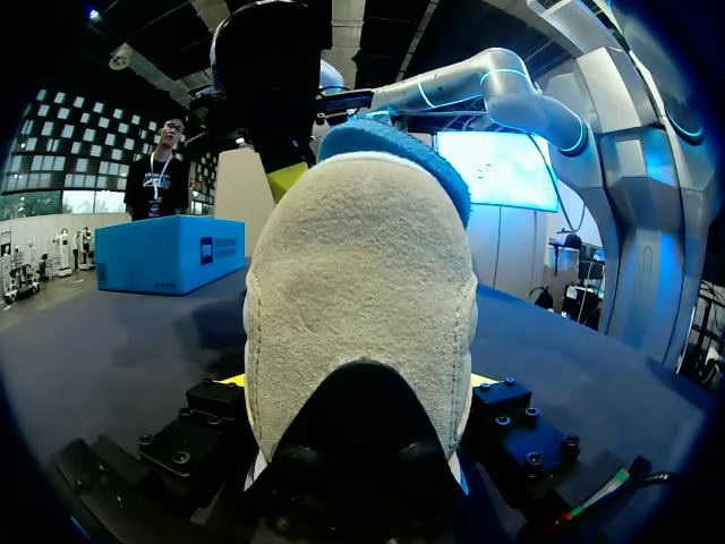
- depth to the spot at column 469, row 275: 7.4 cm
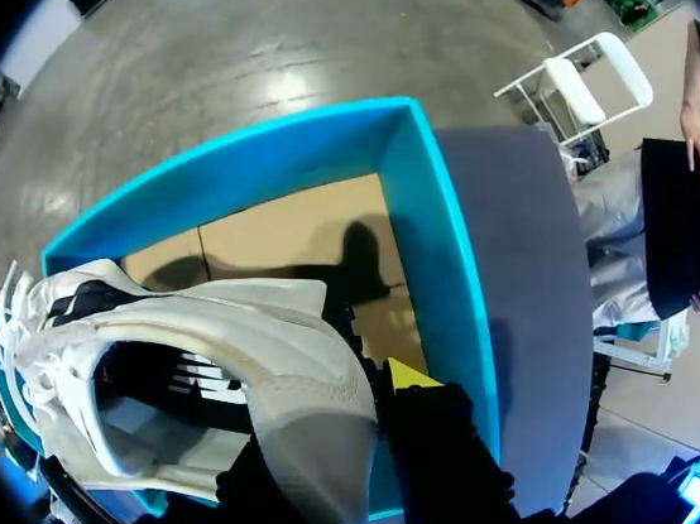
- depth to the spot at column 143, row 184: 13.6 cm
